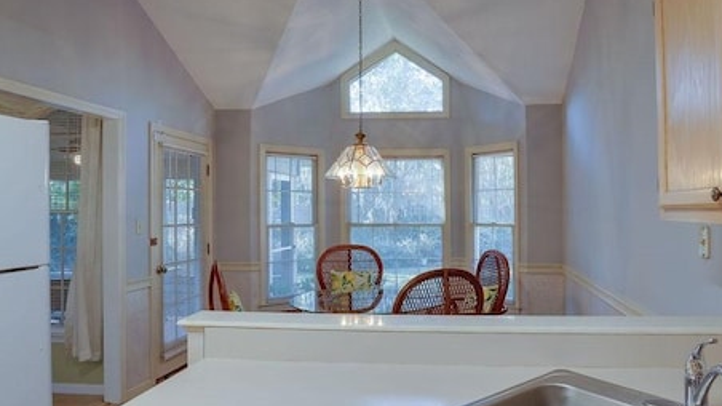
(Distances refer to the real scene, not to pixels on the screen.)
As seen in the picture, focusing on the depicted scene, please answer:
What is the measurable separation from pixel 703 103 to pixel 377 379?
1.03m

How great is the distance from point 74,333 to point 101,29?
2131mm

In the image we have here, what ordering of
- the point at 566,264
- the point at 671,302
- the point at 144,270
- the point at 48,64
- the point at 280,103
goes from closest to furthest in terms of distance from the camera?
the point at 671,302 → the point at 48,64 → the point at 144,270 → the point at 566,264 → the point at 280,103

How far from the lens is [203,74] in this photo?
456 cm

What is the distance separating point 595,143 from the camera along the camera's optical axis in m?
3.35

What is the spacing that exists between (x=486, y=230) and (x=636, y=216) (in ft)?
8.73

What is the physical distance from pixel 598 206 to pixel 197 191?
3.24 meters

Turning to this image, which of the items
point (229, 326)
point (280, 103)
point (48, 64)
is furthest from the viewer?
point (280, 103)

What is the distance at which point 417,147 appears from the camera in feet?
17.9

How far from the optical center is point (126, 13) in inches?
144

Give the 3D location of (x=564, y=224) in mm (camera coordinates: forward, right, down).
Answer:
(4473, 1691, 186)

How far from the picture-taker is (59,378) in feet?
12.3

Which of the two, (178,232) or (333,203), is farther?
(333,203)

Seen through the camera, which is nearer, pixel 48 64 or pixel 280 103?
pixel 48 64

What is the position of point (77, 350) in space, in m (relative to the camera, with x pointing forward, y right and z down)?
(3.62, -2.05, 1.07)

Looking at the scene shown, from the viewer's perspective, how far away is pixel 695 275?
1.90m

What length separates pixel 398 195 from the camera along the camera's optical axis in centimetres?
550

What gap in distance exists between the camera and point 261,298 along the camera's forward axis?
4959 mm

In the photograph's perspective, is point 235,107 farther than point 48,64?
Yes

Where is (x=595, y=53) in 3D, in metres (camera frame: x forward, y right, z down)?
(3.26, 1.39, -0.89)

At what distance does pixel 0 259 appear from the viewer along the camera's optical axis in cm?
171

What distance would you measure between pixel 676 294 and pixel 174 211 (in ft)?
11.5

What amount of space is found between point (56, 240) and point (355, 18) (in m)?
3.04
